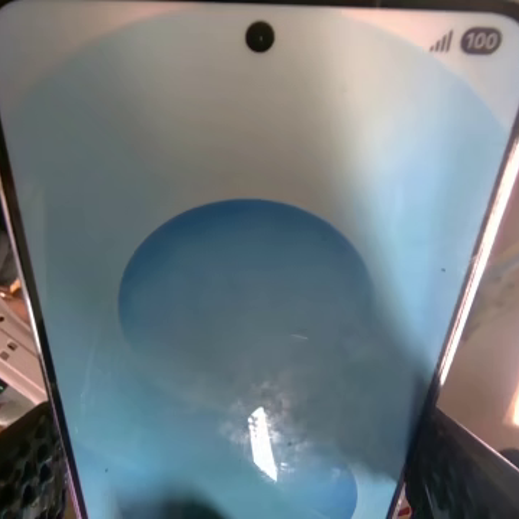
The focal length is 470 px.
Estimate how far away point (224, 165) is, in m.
0.067
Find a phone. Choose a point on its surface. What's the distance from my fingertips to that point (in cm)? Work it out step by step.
Where the fingertips would meet: pixel (234, 426), depth ~ 9.5 cm
Phone: pixel (258, 150), depth ~ 6.6 cm
Ahead = object depth - fingertip depth = 6.6 - 9.5 = -2.9 cm
Right of the fingertips ~ 0.4 cm
Down from the fingertips ~ -4.9 cm
Total distance = sqrt(ahead**2 + right**2 + down**2) = sqrt((-2.9)**2 + 0.4**2 + (-4.9)**2) = 5.7 cm
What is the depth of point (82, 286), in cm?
7.5
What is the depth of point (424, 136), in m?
0.065
